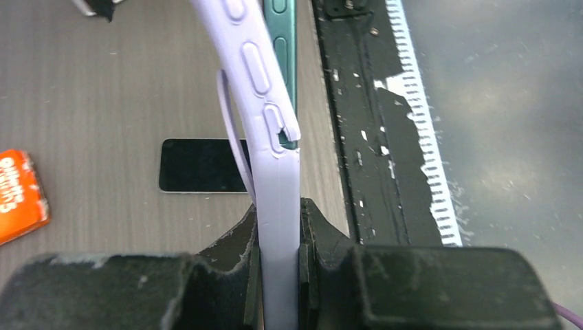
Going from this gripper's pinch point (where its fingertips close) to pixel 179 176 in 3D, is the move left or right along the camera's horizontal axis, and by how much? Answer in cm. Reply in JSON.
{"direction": "left", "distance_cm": 13.9}

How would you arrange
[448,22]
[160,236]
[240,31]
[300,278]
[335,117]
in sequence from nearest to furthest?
[240,31] → [300,278] → [160,236] → [335,117] → [448,22]

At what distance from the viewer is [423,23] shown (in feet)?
1.434

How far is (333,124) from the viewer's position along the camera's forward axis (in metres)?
0.411

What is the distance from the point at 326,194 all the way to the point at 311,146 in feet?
0.218

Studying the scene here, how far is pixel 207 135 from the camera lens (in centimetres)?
39.7

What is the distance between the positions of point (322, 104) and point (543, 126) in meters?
0.308

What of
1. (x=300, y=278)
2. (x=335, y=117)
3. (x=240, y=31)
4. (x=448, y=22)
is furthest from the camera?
(x=448, y=22)

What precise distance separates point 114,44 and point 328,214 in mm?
384

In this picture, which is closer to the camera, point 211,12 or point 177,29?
point 211,12

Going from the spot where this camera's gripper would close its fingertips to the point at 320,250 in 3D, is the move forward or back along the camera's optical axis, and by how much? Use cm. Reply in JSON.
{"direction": "back", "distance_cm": 6.9}

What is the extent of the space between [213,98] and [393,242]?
0.303 m

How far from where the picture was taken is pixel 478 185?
1.274ft

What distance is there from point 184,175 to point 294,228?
32.5cm

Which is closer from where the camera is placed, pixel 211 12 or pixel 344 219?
pixel 211 12

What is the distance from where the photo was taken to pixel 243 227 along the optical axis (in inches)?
3.98

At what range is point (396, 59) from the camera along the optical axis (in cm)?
42.4

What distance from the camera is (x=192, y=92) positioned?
40.9 centimetres

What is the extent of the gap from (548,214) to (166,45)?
567 millimetres

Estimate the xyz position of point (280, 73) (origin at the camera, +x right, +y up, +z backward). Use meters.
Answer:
(-0.003, 0.022, -0.070)

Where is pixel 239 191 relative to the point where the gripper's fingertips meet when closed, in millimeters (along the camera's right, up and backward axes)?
(-63, -14, -228)

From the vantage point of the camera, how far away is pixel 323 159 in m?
0.394

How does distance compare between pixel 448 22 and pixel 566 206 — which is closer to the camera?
pixel 566 206

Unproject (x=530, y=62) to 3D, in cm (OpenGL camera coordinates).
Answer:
(34.7, 14.9, -42.7)

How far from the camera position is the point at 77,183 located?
0.379m

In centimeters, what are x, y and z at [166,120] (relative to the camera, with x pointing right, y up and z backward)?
(-16.9, 6.1, -40.0)

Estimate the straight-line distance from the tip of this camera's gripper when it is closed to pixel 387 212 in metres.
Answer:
0.266
